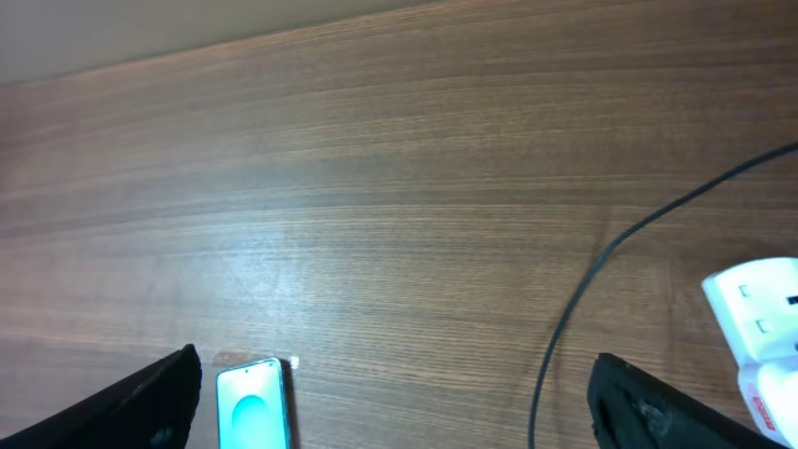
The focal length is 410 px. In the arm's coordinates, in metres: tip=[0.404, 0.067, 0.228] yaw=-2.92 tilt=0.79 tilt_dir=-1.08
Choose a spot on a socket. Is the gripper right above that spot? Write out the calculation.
Socket: at (762, 327)
Where the gripper would land: (477, 365)
Offset right in the picture ≈ 0.176 m
Offset up in the picture ≈ 0.022 m
Picture right, in the arm's axes = (cos(yaw), sin(yaw)) = (cos(-2.92), sin(-2.92)) = (-0.976, -0.220)
Picture up, in the arm's axes = (-sin(yaw), cos(yaw)) = (0.220, -0.976)
Move = offset right × picture right + offset up × picture up = 0.176 × (-0.976, -0.220) + 0.022 × (0.220, -0.976) = (-0.167, -0.060) m
Target = tip + move = (0.404, 0.067) + (-0.167, -0.060) = (0.237, 0.007) m
Length of the move = √((-0.167)² + (-0.060)²) = 0.177 m
Lined up (within 0.02 m)? 0.177 ≥ 0.02, so no
